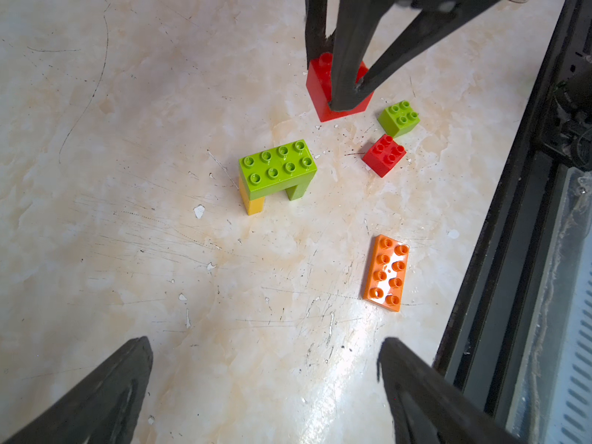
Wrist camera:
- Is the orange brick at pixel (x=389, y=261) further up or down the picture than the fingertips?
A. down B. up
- B
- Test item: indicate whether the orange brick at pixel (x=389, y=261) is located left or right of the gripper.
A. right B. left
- A
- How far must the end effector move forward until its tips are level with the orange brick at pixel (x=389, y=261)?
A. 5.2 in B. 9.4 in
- A
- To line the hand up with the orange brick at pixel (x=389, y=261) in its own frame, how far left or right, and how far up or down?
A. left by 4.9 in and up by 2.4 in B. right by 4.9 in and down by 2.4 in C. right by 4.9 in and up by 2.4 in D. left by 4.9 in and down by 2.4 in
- B
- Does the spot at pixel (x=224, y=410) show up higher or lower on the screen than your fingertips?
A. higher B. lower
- B
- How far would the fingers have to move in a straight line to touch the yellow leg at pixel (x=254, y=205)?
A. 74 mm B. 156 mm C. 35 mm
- B
